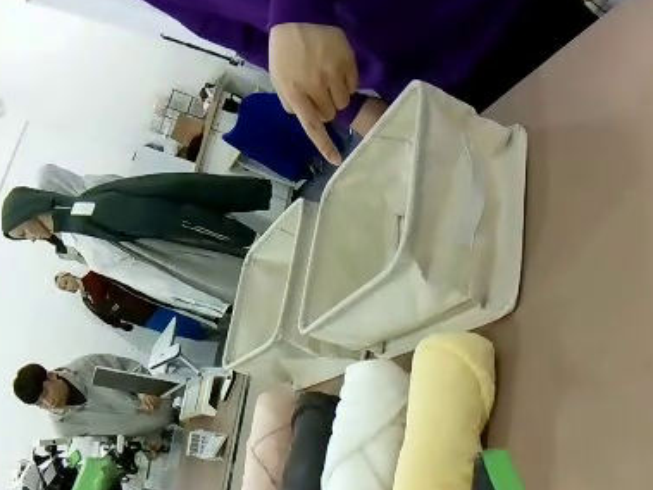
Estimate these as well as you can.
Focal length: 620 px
Question: Distance from camera to pixel x=204, y=69: does it exceed 22 feet?
Answer: No

Question: What depth does the camera see pixel x=188, y=480 at (feet)?
Answer: About 8.5 feet

Question: how far pixel x=214, y=489 from pixel x=7, y=287
Measure in feet.
Answer: About 14.8 feet

